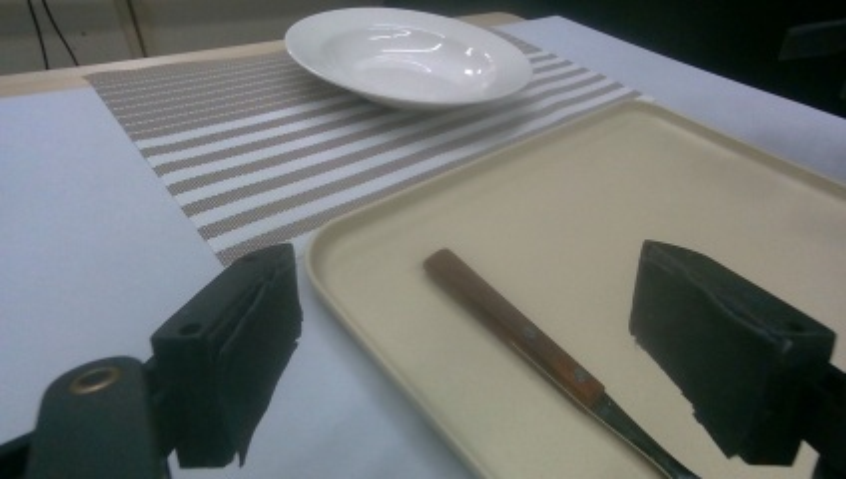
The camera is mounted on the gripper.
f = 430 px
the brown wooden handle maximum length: 10 cm
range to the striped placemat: 29 cm
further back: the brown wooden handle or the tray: the tray
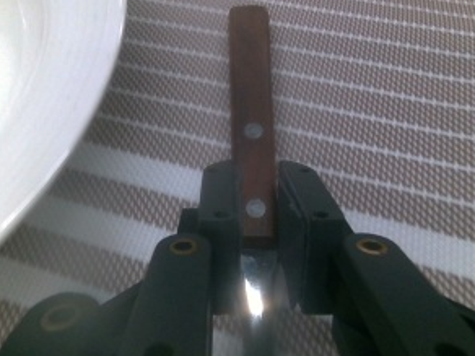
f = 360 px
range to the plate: 14 cm
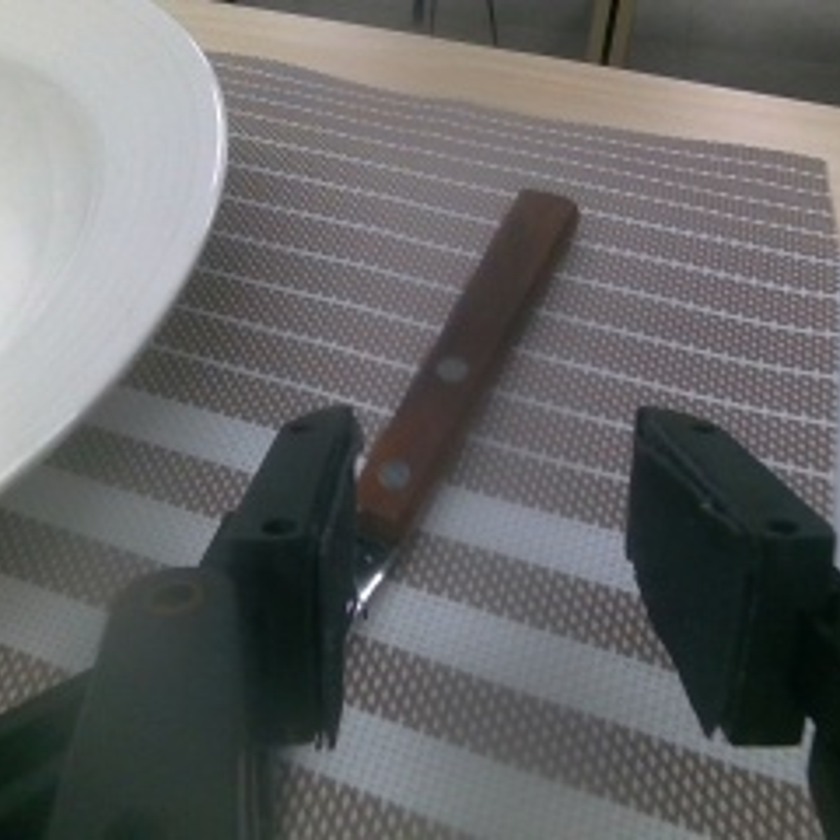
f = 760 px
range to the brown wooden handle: 14 cm
